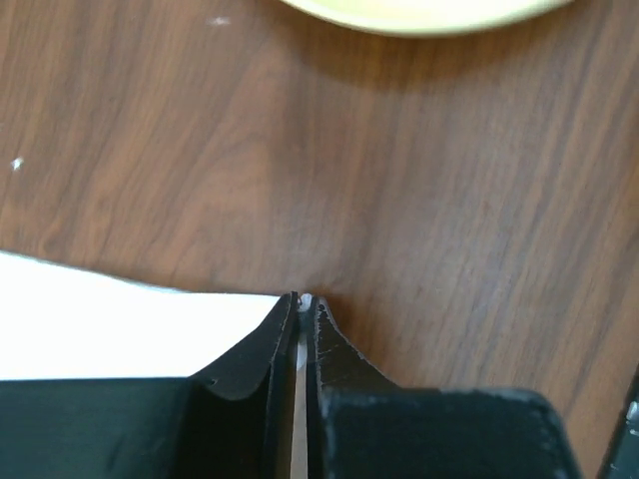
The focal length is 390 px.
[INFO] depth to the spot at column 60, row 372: 180 mm
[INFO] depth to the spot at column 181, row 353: 171 mm
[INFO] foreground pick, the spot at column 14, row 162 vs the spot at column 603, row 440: the spot at column 603, row 440
